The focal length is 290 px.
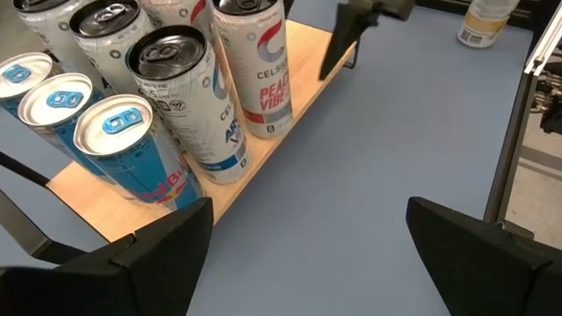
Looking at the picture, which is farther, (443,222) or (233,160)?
(233,160)

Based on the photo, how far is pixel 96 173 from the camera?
9.65 inches

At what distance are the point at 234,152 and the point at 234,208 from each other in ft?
0.344

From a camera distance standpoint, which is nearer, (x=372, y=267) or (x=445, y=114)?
(x=372, y=267)

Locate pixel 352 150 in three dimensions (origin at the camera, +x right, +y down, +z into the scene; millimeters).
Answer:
(95, -9, 379)

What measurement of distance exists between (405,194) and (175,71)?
28.6cm

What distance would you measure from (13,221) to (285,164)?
0.269 meters

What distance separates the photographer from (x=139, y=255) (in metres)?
0.063

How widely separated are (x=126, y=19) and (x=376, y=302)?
335mm

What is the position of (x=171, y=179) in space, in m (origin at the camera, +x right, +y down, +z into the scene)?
(-0.083, 0.016, 0.218)

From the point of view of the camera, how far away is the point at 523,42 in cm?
46.3

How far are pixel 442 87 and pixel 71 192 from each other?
1.674 ft

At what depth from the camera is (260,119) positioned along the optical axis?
0.303 m

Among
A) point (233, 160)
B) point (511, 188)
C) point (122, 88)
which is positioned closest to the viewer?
point (122, 88)

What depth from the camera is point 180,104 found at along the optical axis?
0.638 feet

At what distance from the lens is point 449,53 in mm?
464

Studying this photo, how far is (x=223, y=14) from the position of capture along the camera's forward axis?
21.2 centimetres

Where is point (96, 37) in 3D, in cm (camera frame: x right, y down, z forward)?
(-13.3, -8.7, 20.7)

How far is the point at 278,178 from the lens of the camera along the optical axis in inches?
14.38

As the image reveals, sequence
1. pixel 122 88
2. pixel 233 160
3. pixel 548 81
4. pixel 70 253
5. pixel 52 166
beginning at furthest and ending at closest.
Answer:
pixel 548 81
pixel 52 166
pixel 233 160
pixel 122 88
pixel 70 253

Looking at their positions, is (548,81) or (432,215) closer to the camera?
(432,215)

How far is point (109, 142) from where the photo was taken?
18.0cm

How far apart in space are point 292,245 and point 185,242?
0.252 meters
